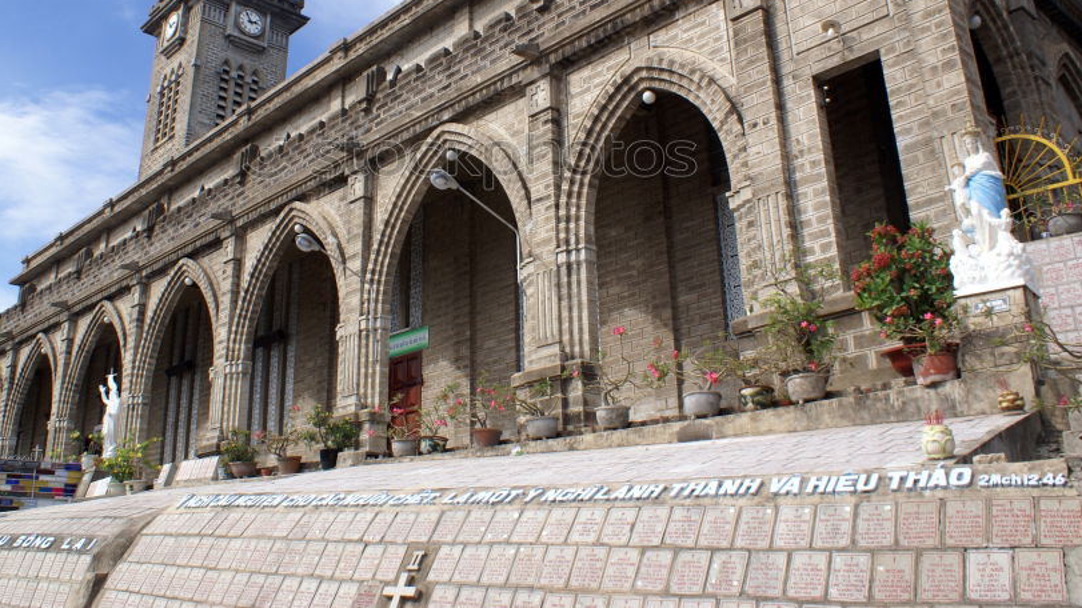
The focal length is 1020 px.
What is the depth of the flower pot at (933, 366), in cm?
807.8
